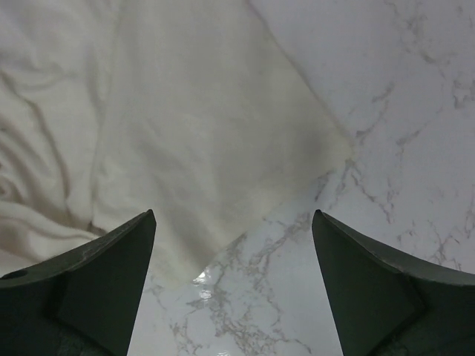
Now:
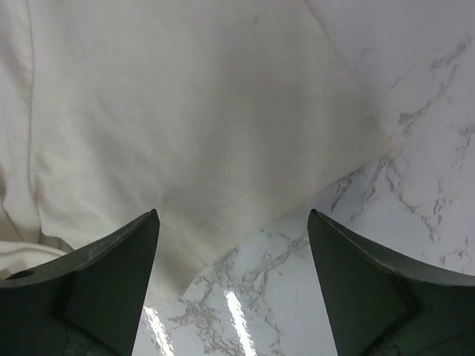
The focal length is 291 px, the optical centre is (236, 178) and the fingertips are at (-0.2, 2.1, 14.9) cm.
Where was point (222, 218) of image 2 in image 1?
[233, 210]
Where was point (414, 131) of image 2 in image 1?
[367, 143]
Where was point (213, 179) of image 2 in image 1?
[228, 179]
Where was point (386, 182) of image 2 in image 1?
[352, 179]
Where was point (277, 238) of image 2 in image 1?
[276, 225]
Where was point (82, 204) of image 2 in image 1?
[128, 201]
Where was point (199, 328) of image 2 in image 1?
[212, 311]
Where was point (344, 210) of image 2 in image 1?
[325, 200]
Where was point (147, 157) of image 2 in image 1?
[181, 162]
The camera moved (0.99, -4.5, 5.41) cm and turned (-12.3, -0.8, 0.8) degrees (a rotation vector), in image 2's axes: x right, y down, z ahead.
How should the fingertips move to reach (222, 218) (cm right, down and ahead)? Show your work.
In image 1: (233, 210)
Lens distortion: small
Corrected for the turn = (233, 210) rotated by (12.3, 0.8, -0.8) degrees = (237, 147)
Shift in y = 147 - 218 = -71 px
Pixels from centre = 147 - 178 = -31 px
Depth = (focal length * move down - pixels from centre * move ahead) / shift = (291 * (-4.5) - (-31) * 5.41) / (-71) = (-1309.5 - (-167.71)) / (-71) = -1141.79 / (-71) = 16.1 cm
Right of the camera = (x - centre x) * depth / focal length = (222 - 236) * 16.1 / 291 = -0.8 cm
Down from the camera = (y - centre y) * depth / focal length = (218 - 178) * 16.1 / 291 = 2.2 cm
From the fingertips = (right, down, depth) - fingertips = (-0.8, 2.2, 16.1) - (-0.2, 2.1, 14.9) = (-0.6, 0.1, 1.2) cm
Would closing now pinch that exact spot? maybe
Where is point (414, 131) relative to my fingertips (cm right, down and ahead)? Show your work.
In image 1: (367, 143)
Lens distortion: small
Corrected for the turn = (367, 143) rotated by (12.3, 0.8, -0.8) degrees = (378, 74)
Shift in y = 74 - 131 = -57 px
Pixels from centre = 74 - 178 = -104 px
Depth = (focal length * move down - pixels from centre * move ahead) / shift = (291 * (-4.5) - (-104) * 5.41) / (-57) = (-1309.5 - (-562.64)) / (-57) = -746.86 / (-57) = 13.1 cm
Right of the camera = (x - centre x) * depth / focal length = (414 - 236) * 13.1 / 291 = 8.0 cm
Down from the camera = (y - centre y) * depth / focal length = (131 - 178) * 13.1 / 291 = -2.1 cm
From the fingertips = (right, down, depth) - fingertips = (8.0, -2.1, 13.1) - (-0.2, 2.1, 14.9) = (8.2, -4.2, -1.8) cm
Would closing now pinch that exact spot? no
